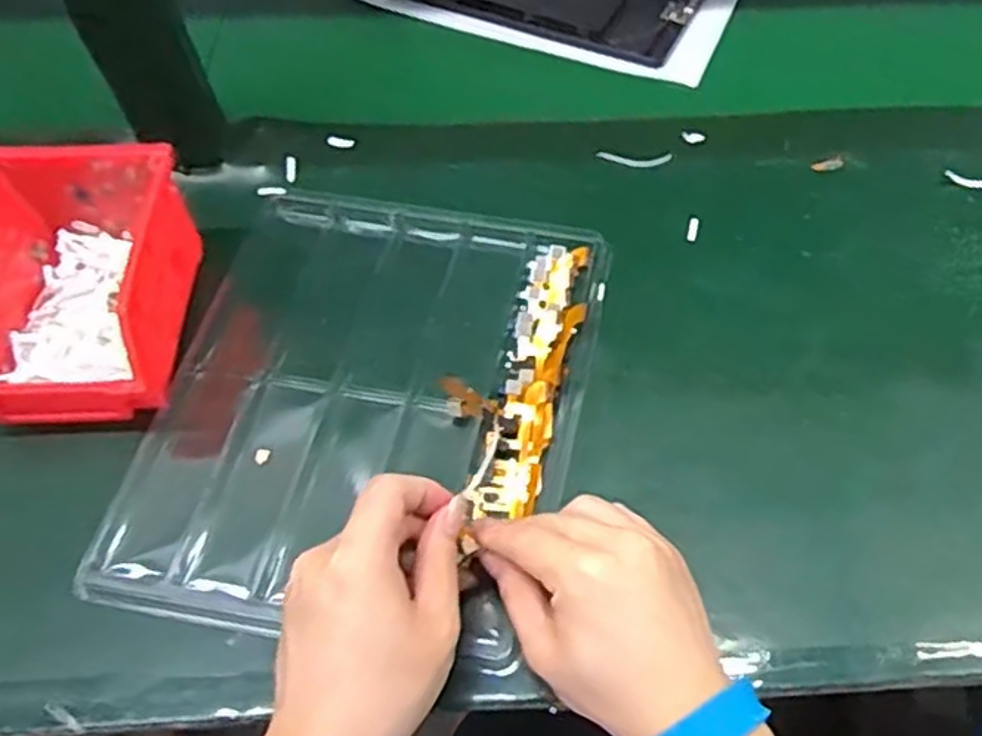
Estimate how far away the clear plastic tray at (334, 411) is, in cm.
45.9
